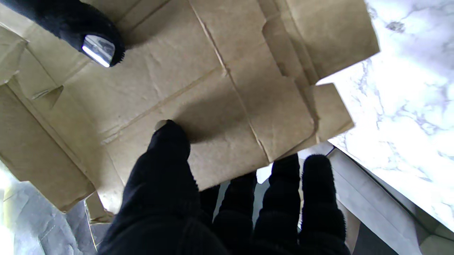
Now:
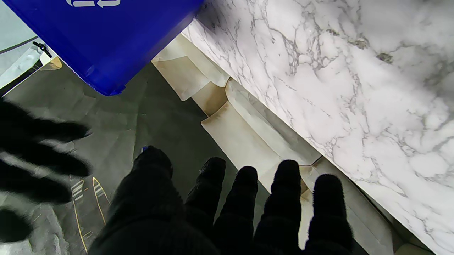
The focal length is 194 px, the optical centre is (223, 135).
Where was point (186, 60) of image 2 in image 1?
hidden
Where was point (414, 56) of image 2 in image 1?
[429, 19]
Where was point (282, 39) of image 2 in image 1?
hidden
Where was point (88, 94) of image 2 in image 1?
hidden
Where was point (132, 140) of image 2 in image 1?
hidden
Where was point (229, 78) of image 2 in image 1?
hidden
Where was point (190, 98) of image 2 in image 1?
hidden
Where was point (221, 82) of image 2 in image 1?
hidden
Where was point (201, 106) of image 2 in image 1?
hidden
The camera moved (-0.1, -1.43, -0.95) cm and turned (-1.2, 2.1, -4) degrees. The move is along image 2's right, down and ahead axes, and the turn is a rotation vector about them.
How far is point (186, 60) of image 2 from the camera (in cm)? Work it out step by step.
Match in image 1: hidden, so can't triangulate
Depth ≈ 87.4 cm
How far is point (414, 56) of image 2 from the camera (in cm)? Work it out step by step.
Match in image 1: (429, 19)
Lens distortion: too large to triangulate
Depth ≈ 15.3 cm
